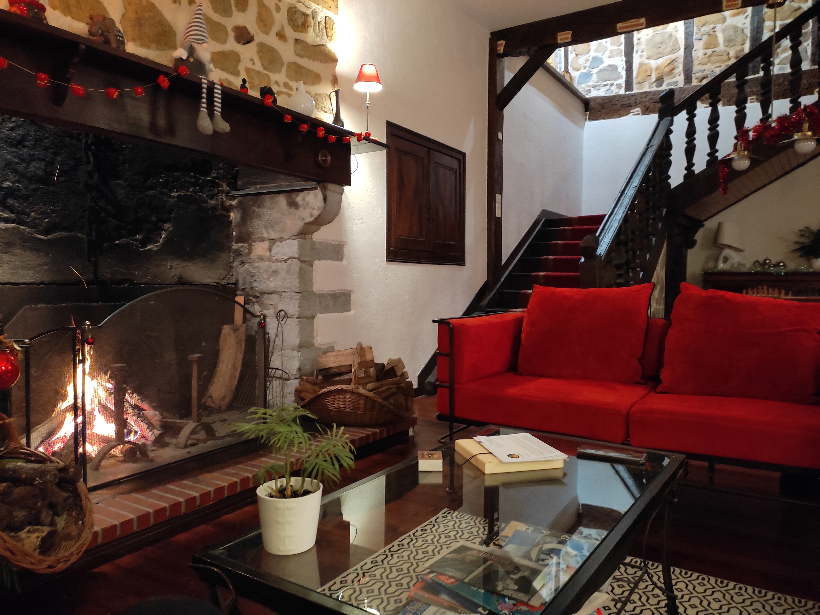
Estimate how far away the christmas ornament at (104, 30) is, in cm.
242.4
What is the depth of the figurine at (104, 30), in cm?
242.4
